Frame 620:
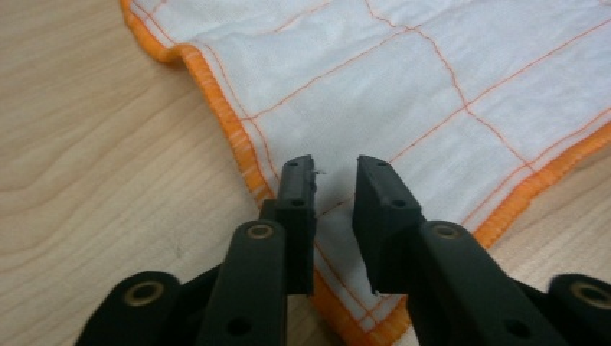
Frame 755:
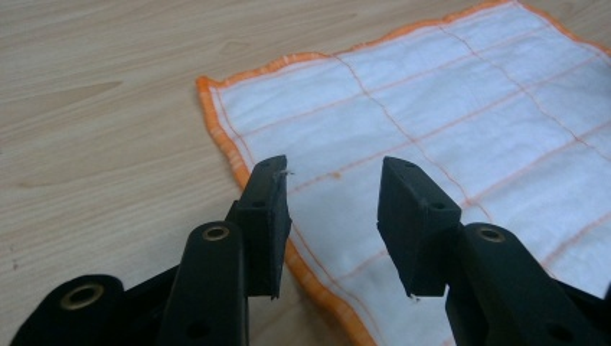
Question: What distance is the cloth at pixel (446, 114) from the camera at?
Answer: 7.6 inches.

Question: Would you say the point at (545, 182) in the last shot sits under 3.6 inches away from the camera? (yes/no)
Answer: No.

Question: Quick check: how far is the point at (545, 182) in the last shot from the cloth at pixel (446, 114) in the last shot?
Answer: 2.6 inches.

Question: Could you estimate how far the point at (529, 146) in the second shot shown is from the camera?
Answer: 7.3 inches.

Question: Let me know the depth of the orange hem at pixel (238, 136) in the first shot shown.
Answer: 4.1 inches.

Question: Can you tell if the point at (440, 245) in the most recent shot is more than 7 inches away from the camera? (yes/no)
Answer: No.

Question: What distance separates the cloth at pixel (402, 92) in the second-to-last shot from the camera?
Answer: 4.6 inches.

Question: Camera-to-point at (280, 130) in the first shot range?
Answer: 4.3 inches.

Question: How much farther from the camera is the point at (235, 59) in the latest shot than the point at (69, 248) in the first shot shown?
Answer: 3.8 inches.

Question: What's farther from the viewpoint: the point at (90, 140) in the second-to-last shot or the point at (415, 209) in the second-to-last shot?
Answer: The point at (90, 140) in the second-to-last shot.

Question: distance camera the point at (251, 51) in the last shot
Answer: 8.3 inches.

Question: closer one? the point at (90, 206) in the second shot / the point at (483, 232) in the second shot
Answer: The point at (483, 232) in the second shot.

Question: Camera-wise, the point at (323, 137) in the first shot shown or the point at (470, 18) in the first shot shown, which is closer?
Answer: The point at (323, 137) in the first shot shown.

